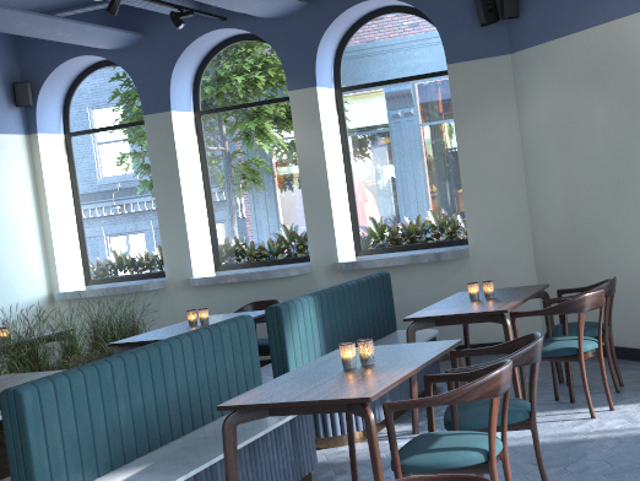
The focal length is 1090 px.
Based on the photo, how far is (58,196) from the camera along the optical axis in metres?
11.9

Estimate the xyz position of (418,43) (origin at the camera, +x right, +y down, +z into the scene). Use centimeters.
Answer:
(96, -190, 1053)

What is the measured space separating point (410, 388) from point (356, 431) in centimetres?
45

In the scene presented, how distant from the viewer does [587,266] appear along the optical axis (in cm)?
904

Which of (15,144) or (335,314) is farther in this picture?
(15,144)

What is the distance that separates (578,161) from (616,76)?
0.86 m

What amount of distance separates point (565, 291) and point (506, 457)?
3.50 m

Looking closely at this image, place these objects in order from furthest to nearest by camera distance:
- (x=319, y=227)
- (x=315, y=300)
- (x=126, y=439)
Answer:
1. (x=319, y=227)
2. (x=315, y=300)
3. (x=126, y=439)

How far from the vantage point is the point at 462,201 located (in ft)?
34.4

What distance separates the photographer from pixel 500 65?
9.75 m

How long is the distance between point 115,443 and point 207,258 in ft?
21.0

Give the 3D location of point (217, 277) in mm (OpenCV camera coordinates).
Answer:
(-993, 366, 10635)

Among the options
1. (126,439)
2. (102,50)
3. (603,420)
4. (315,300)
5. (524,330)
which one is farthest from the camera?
(102,50)

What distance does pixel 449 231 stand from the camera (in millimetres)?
10549

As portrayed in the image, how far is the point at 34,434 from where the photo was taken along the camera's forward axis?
178 inches

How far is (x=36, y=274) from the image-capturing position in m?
11.5

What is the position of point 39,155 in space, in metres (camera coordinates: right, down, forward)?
(-2.95, -0.90, 11.65)

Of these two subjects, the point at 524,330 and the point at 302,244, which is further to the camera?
the point at 302,244

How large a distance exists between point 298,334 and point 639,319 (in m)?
3.03

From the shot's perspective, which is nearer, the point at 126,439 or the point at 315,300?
the point at 126,439

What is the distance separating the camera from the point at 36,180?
11.7 m

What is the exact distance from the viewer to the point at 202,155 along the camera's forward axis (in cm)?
1146

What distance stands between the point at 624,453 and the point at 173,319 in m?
6.25
